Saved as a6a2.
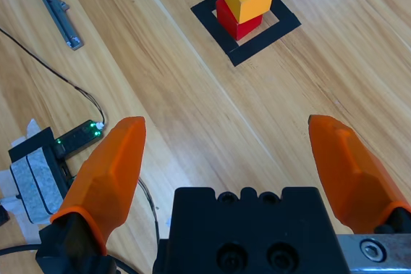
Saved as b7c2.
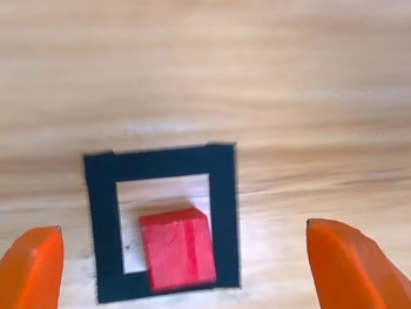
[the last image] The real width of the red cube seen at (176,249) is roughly forty-two millimetres.
